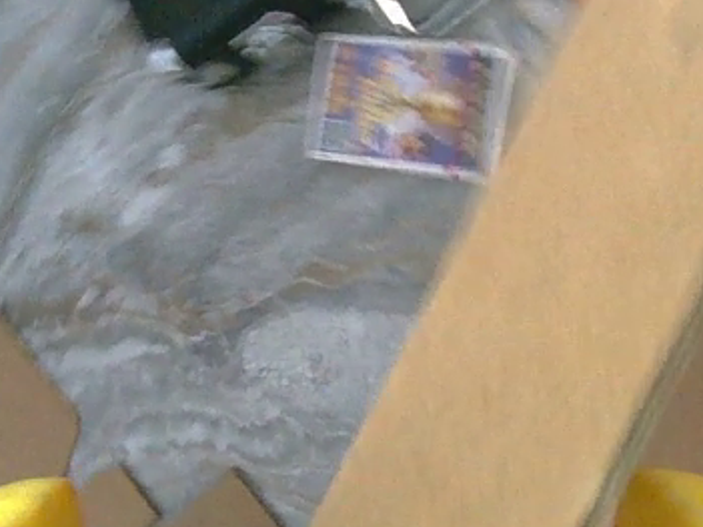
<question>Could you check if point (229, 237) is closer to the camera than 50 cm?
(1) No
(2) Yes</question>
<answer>(2) Yes</answer>
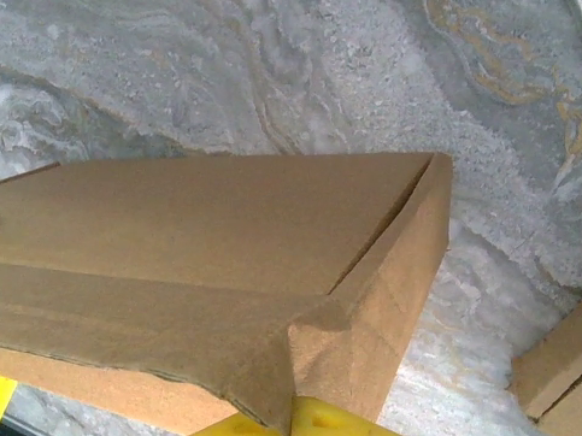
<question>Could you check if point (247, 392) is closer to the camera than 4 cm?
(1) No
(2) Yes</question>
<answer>(1) No</answer>
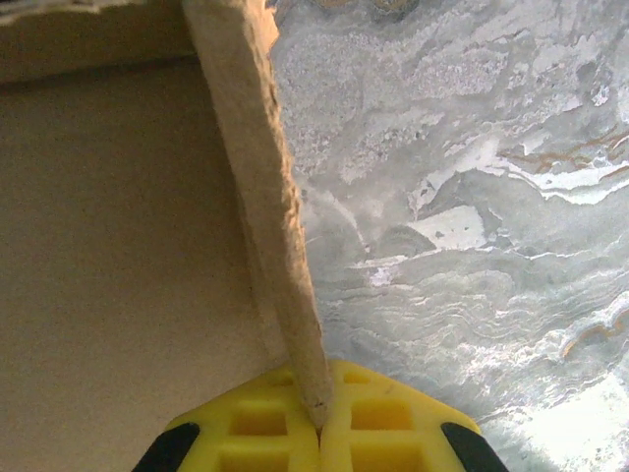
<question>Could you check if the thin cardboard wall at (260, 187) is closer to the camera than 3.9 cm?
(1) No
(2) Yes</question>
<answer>(1) No</answer>
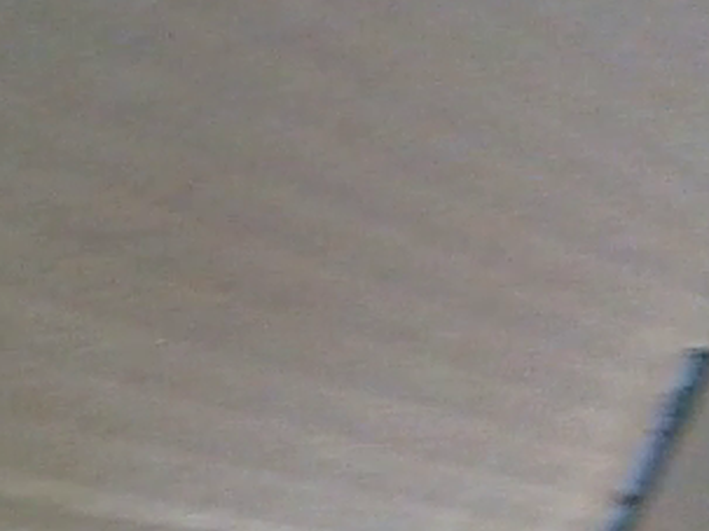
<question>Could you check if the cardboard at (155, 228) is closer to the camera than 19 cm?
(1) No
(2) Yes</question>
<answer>(2) Yes</answer>
